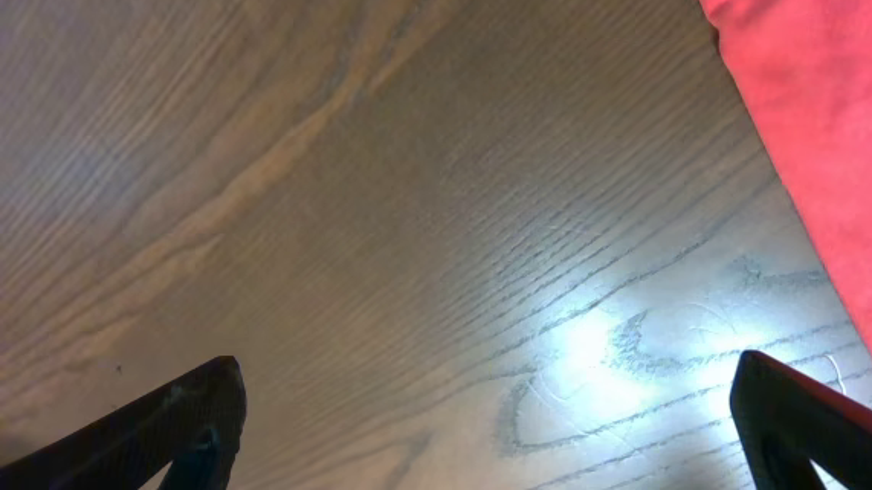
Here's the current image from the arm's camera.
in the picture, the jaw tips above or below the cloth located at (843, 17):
below
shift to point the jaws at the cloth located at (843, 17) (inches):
5.7 to the right; 2.4 up
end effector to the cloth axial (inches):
5.7
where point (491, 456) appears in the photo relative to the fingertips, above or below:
below
